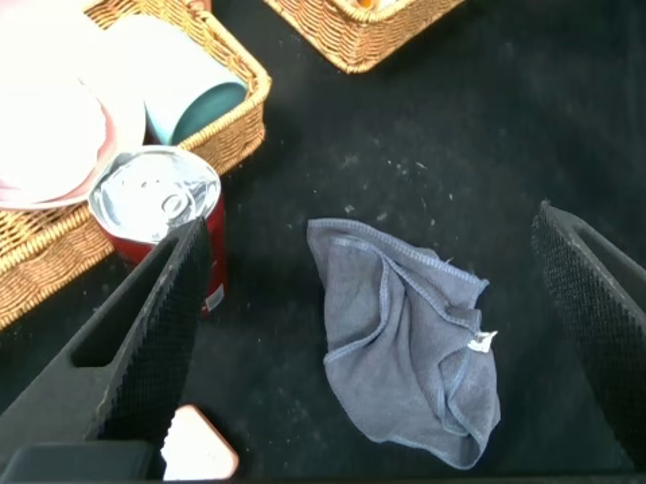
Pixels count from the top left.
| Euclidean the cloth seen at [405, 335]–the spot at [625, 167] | 33 cm. |
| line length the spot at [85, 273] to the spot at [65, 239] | 6 cm. |
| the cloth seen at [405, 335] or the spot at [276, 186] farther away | The spot at [276, 186]. |
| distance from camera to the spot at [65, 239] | 28 cm. |
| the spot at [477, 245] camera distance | 39 cm. |
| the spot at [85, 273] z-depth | 33 cm. |
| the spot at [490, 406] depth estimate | 31 cm. |
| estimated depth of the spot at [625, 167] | 45 cm. |
